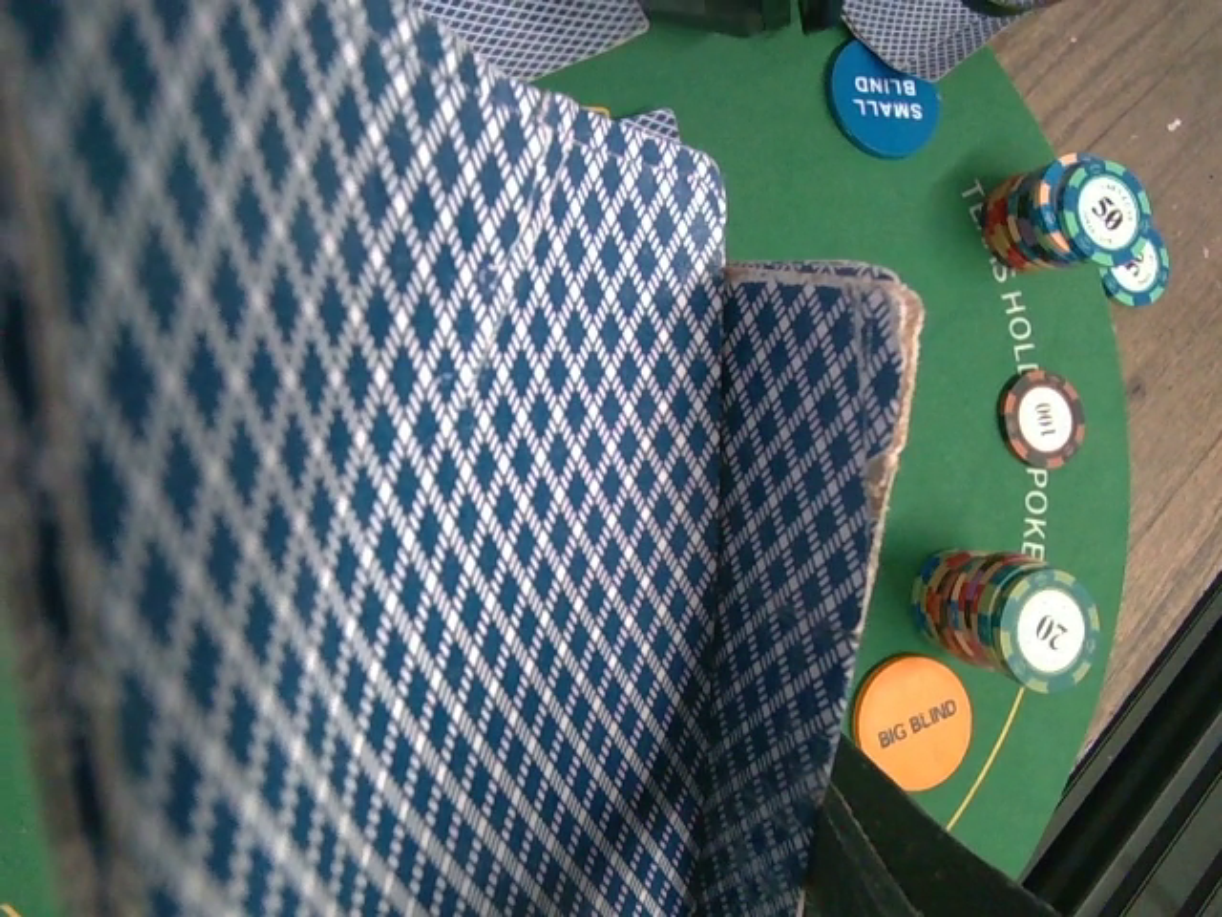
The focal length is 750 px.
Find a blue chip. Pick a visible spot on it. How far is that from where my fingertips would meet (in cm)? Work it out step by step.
Where the fingertips would meet: at (623, 737), depth: about 9.5 cm
Blue chip: at (884, 96), depth: about 29.2 cm
Ahead = object depth - fingertip depth = 29.2 - 9.5 = 19.7 cm
Right of the fingertips: about 10.4 cm
Down from the fingertips: about -18.0 cm
Total distance = sqrt(ahead^2 + right^2 + down^2) = sqrt(19.7^2 + 10.4^2 + (-18.0)^2) = 28.6 cm
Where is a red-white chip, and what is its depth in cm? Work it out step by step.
Location: (1043, 417)
Edges: (1041, 371), (1041, 467)
Apparent size = 467 - 371 = 96 px
True size: about 3.9 cm
Depth = focal length * true size / apparent size = 750 * 3.9 / 96 = 30.5 cm
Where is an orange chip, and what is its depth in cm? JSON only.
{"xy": [913, 723], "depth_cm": 27.4}
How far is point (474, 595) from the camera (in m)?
0.056
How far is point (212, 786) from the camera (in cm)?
4.4
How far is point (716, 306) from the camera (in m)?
0.068
